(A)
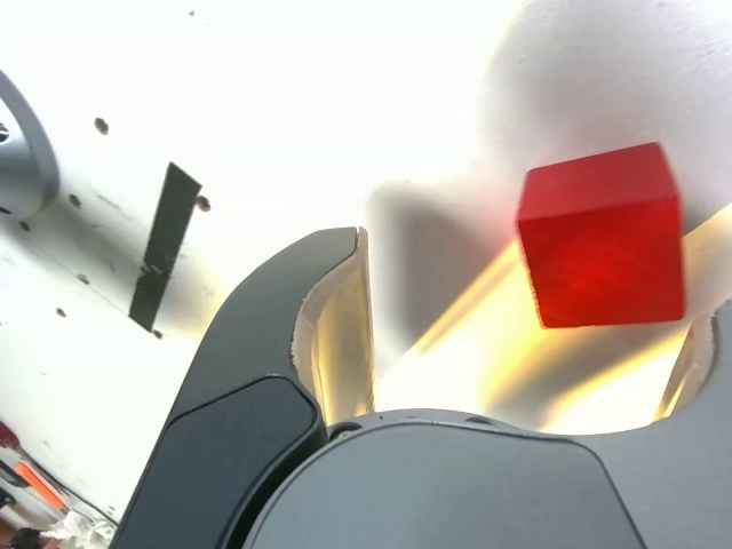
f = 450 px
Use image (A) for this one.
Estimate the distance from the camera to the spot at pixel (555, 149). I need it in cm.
15.1
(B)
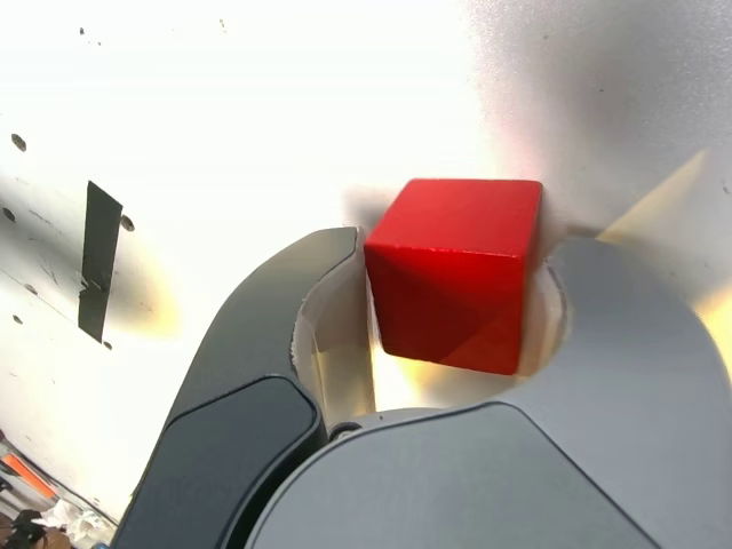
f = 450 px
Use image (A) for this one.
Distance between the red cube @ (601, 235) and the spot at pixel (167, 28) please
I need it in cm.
18.1
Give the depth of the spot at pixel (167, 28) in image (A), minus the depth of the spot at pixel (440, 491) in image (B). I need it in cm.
12.8
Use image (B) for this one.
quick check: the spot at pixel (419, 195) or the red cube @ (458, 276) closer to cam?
red cube @ (458, 276)
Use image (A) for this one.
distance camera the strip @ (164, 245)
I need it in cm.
25.9
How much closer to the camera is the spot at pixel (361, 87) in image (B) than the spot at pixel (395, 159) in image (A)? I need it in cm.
4.2
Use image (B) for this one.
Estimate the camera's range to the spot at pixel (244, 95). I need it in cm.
15.1
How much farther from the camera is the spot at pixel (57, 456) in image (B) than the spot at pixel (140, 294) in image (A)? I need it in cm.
27.8
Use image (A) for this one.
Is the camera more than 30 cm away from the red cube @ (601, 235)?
No.
